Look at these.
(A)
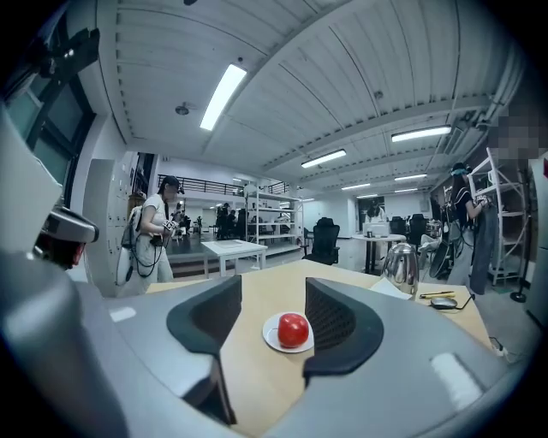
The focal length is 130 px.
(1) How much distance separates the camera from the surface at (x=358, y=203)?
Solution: 4.84 meters
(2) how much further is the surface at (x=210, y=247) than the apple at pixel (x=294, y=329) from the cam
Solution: 1.16 meters
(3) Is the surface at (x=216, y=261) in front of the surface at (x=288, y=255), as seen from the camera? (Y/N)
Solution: Y
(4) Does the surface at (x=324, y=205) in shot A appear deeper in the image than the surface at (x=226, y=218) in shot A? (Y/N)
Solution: Y
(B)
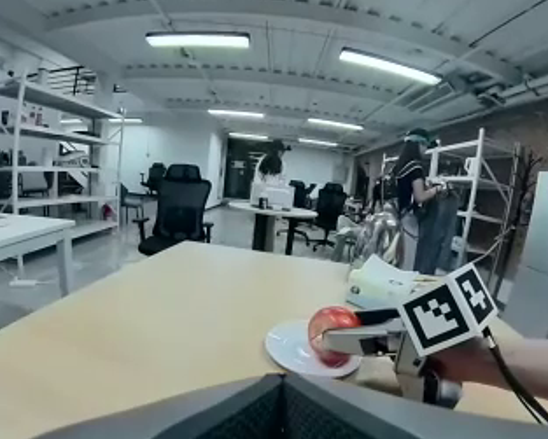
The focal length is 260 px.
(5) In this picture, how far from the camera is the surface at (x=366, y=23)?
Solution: 2.27 meters
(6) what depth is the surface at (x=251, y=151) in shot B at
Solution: 5.41 meters
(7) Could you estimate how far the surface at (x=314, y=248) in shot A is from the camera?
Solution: 2.33 meters
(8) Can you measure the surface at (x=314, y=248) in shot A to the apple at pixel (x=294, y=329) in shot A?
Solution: 2.28 meters
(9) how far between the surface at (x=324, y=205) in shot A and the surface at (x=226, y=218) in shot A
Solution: 3.95 meters
